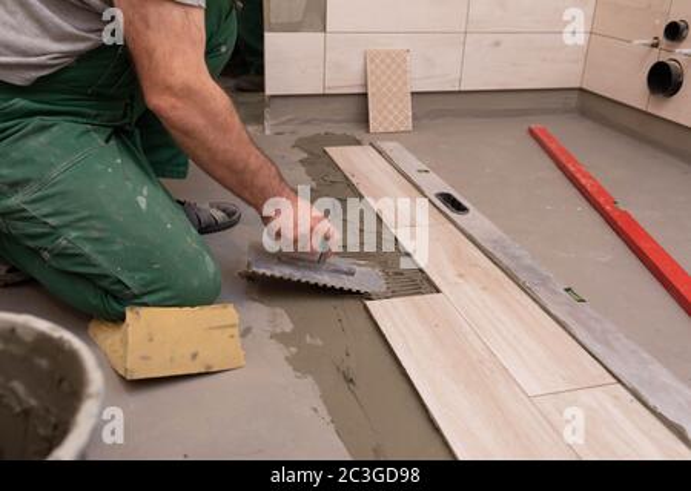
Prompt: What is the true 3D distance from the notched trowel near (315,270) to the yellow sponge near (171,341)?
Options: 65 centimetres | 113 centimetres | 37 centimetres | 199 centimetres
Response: 37 centimetres

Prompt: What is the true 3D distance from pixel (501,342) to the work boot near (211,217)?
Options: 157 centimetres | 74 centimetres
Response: 74 centimetres

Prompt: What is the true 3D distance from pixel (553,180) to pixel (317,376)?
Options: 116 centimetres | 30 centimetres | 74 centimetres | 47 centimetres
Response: 116 centimetres

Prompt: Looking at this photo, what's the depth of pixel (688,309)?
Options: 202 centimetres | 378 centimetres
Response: 202 centimetres

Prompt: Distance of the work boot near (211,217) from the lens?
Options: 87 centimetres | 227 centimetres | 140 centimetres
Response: 227 centimetres

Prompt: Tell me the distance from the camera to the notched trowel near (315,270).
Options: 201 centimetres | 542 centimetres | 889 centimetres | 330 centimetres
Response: 201 centimetres

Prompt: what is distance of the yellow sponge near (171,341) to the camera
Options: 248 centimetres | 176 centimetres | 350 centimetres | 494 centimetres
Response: 176 centimetres

